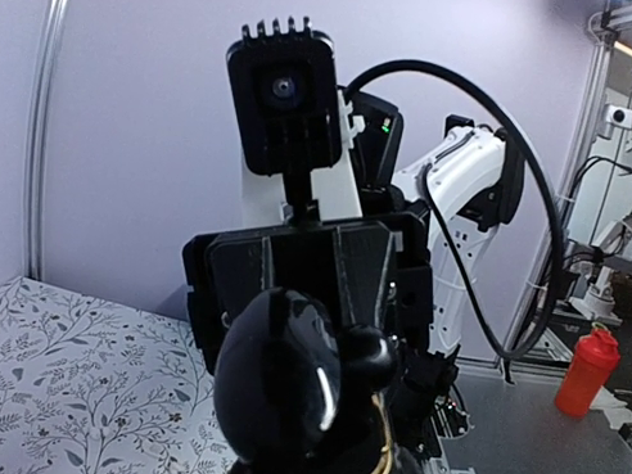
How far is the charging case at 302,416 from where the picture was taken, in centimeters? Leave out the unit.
6.6
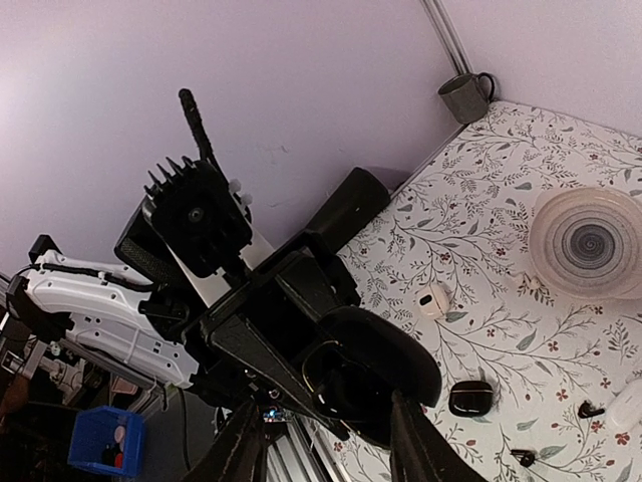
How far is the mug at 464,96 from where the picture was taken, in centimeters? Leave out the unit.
63.7
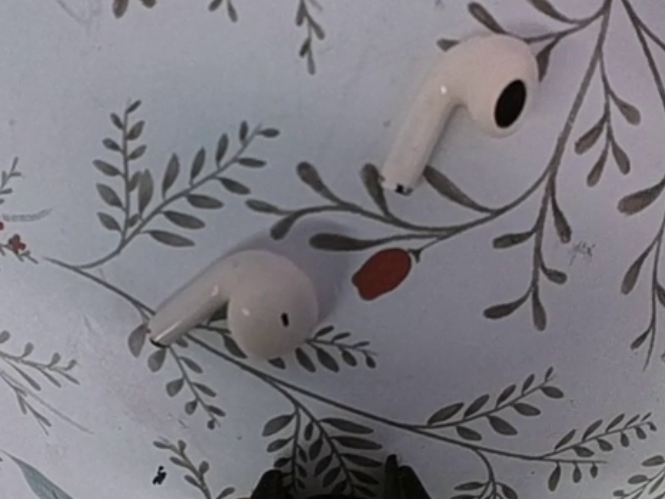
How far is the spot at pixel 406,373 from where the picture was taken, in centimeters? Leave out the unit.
8.9
